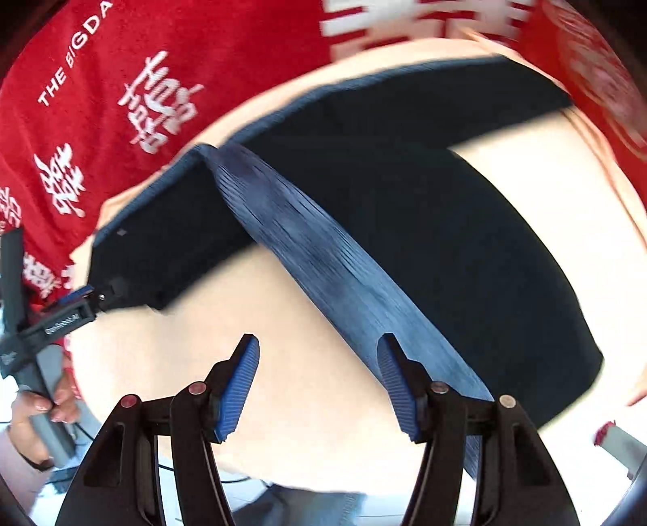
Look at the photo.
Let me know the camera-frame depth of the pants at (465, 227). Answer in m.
0.158 m

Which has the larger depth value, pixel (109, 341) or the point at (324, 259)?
pixel (109, 341)

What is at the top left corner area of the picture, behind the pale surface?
Red fabric with white writing

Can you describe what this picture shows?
Black gripper jaws with blue pads reach toward a dark, partly folded garment with a blue side on a pale round surface, with red fabric bearing white characters behind it and a hand holding a device at the left.

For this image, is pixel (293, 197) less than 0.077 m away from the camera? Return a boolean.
false

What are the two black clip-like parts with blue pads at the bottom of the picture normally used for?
Gripping and picking things up

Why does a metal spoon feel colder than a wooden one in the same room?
Metal conducts heat away from your hand faster than wood does.

